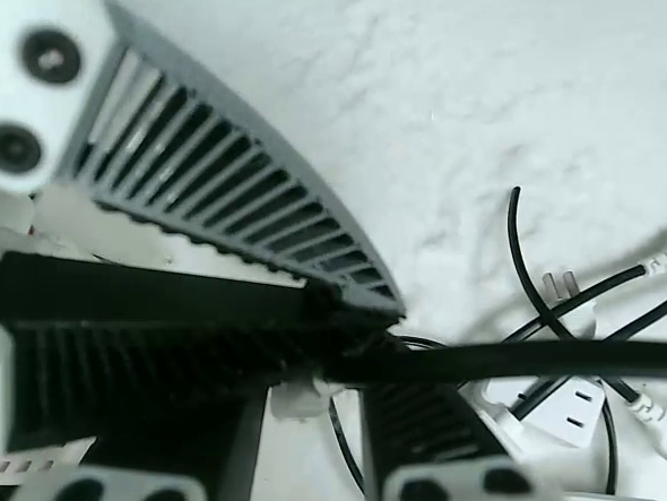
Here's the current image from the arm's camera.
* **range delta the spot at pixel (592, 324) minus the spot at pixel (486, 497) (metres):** 0.17
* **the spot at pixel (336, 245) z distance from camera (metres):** 0.09
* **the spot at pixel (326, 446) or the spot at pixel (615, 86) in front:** spot at pixel (326, 446)
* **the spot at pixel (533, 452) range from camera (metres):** 0.23
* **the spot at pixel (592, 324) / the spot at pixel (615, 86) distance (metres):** 0.15
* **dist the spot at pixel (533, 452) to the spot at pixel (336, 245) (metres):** 0.19
